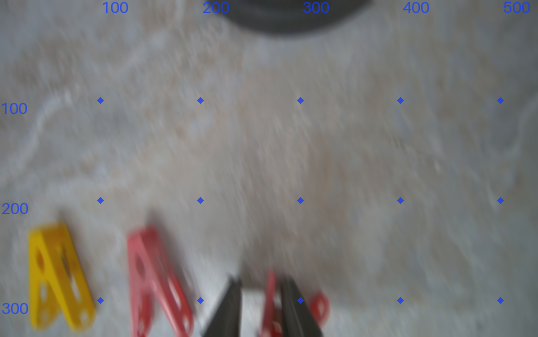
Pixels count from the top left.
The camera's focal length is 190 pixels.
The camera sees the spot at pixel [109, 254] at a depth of 10.9 cm.
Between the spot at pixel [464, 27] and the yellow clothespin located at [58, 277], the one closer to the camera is the spot at pixel [464, 27].
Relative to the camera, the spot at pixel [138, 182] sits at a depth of 10.2 cm.
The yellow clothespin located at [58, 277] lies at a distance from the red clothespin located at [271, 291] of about 11.5 cm.
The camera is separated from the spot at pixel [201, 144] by 9.6 cm.
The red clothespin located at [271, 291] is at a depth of 9.2 cm.
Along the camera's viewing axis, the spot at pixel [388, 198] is 8.8 cm out.
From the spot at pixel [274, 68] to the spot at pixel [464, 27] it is 7.9 cm.
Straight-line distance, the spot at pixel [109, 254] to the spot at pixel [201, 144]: 8.2 cm.
